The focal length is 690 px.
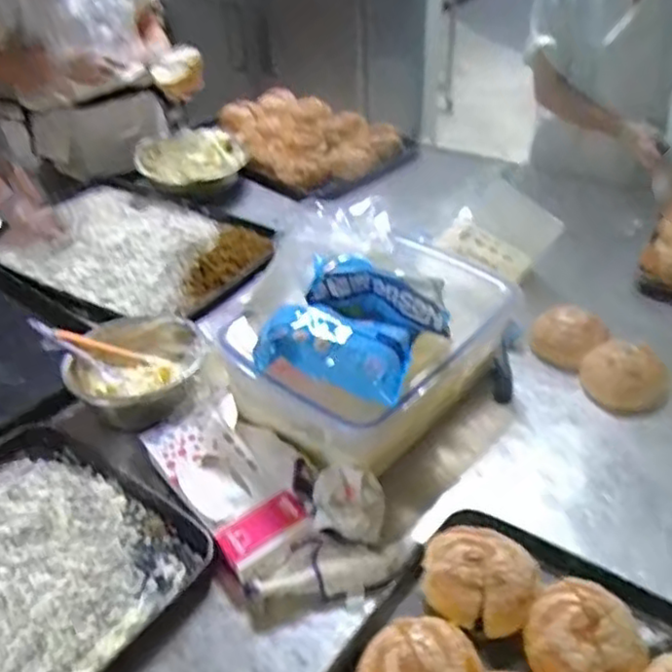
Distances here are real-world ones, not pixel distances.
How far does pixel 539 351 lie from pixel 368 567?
0.496 metres

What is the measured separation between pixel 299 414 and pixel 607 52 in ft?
3.968

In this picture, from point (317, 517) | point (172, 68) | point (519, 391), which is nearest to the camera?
point (317, 517)

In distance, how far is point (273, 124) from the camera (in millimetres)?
1875

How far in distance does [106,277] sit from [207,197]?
1.189 ft

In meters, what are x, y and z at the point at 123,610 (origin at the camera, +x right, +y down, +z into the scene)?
(-0.242, 0.312, 0.782)

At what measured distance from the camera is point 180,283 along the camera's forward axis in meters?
1.321

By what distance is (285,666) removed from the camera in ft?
2.432

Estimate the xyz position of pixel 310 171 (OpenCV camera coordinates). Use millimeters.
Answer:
(-60, -383, 1600)

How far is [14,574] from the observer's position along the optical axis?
0.798m

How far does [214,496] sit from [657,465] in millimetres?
598

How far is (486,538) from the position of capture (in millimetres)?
782

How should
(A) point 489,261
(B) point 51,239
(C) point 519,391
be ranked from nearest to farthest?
(C) point 519,391 < (A) point 489,261 < (B) point 51,239

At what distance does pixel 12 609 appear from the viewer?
76.7 centimetres

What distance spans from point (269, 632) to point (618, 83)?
1434 mm

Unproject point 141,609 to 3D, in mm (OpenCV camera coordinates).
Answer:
(-221, 311, 781)

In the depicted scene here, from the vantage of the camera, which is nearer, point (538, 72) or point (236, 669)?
point (236, 669)

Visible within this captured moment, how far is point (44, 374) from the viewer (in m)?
1.158

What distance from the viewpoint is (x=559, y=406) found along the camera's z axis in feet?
3.431

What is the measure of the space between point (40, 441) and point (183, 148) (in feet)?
2.611

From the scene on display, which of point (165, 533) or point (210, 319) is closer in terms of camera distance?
point (165, 533)

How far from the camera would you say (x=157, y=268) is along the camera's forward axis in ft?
4.367

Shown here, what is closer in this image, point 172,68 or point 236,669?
point 236,669
